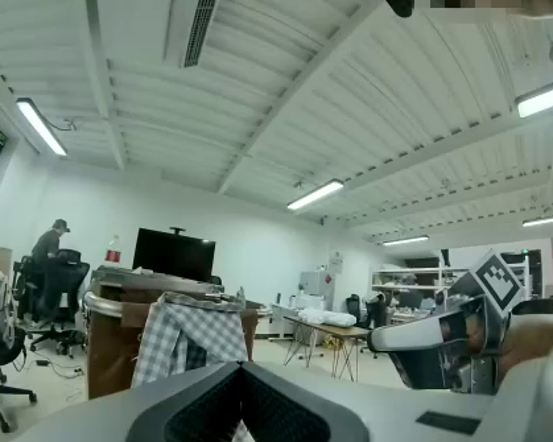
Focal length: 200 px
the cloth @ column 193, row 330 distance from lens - 0.27 m
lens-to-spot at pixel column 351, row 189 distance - 3.40 m
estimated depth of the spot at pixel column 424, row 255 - 5.36 m
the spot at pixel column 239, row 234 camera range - 3.83 m
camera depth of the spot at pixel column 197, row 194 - 3.60 m
